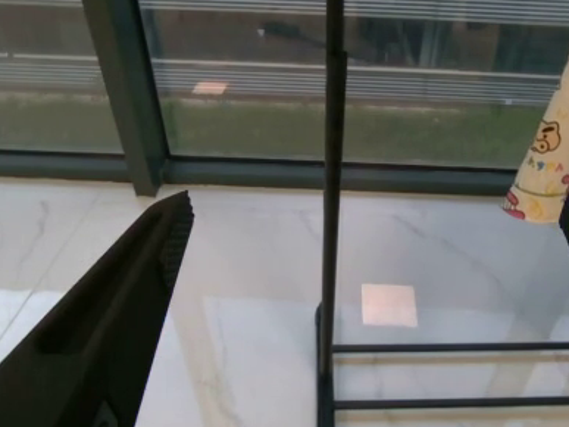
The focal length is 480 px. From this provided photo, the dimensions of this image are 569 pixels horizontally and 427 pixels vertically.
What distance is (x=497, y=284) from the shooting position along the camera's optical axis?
1.184 meters

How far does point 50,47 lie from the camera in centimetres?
141.0

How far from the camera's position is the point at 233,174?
1.517 m

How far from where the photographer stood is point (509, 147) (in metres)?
1.469

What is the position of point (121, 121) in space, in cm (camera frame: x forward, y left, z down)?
(134.5, 42.7, -24.3)

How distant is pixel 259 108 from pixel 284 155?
0.177 metres

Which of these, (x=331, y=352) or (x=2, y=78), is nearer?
(x=331, y=352)

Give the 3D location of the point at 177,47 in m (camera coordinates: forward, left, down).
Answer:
(1.380, 0.289, -0.455)

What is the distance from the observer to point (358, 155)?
155.1cm

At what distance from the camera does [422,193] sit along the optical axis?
4.883ft

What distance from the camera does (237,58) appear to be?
138.8 cm

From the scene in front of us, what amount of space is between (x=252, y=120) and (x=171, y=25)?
341mm

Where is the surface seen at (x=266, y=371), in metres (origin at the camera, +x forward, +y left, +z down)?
(1.038, 0.033, 0.338)

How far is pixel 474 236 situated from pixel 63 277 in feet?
3.578

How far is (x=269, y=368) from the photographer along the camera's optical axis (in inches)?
41.09

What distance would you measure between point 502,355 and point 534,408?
0.429ft

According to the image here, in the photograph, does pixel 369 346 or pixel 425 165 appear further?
pixel 425 165

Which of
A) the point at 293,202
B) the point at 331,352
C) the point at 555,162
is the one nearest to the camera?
the point at 555,162

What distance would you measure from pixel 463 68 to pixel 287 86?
1.658 ft

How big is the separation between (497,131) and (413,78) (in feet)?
1.063

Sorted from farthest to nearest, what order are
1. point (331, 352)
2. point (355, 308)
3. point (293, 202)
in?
point (293, 202) → point (355, 308) → point (331, 352)

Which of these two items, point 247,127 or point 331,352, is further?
point 247,127

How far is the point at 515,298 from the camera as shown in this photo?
1.154 metres
